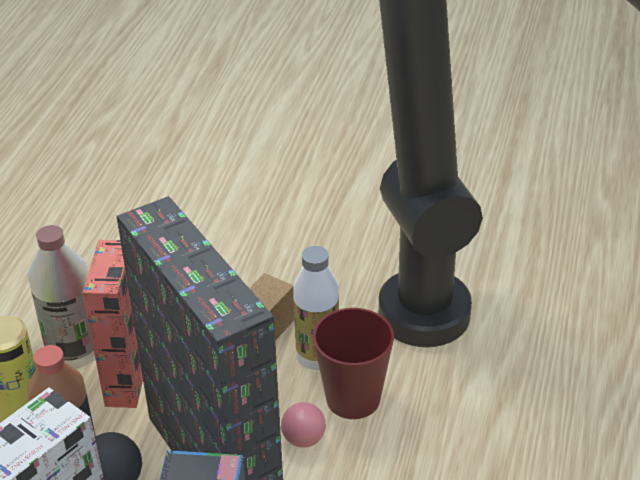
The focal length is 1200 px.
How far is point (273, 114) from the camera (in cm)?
183.7
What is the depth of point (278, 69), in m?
1.934
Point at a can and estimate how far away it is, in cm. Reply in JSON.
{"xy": [14, 365], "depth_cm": 129.9}
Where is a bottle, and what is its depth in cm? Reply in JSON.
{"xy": [61, 297], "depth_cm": 136.1}
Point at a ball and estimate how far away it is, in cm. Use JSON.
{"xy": [303, 424], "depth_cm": 130.6}
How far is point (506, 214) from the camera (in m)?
1.644
